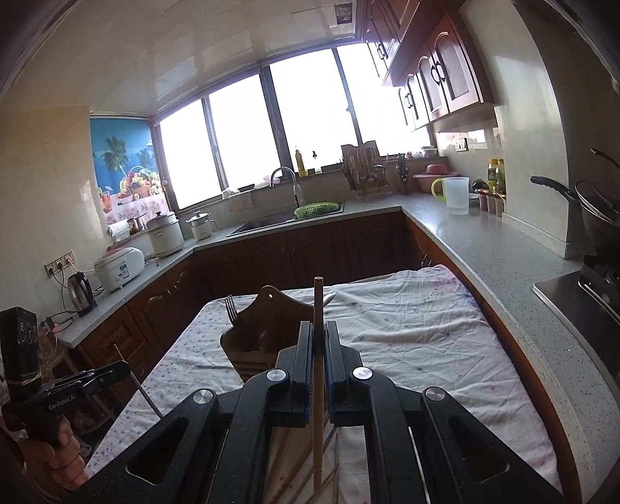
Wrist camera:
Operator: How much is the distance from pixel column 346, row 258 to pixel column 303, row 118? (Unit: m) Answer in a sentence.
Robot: Pixel column 303, row 118 lies at a distance from pixel column 346, row 258 of about 1.31 m.
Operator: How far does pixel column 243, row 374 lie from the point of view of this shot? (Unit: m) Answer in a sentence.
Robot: Pixel column 243, row 374 lies at roughly 0.35 m from the camera.
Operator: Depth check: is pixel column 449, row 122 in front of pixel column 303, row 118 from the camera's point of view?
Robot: Yep
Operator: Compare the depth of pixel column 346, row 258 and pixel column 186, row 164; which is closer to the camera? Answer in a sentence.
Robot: In the depth comparison of pixel column 346, row 258 and pixel column 186, row 164, the closer one is pixel column 346, row 258.
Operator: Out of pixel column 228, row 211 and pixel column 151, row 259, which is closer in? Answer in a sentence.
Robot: Of pixel column 228, row 211 and pixel column 151, row 259, the one in front from the camera's view is pixel column 151, row 259.
